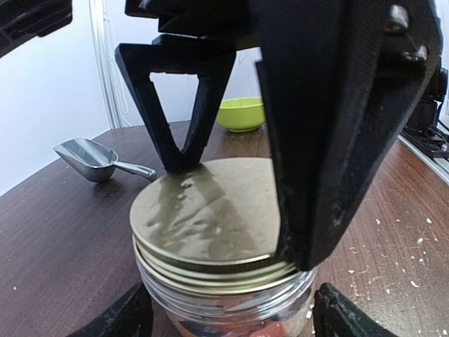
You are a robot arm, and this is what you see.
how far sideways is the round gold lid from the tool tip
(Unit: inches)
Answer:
Left: 0.3 in
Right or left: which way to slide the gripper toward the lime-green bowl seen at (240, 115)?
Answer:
Right
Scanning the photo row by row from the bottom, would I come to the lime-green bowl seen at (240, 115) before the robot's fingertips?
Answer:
No
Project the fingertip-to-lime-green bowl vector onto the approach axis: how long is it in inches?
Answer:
13.6 in
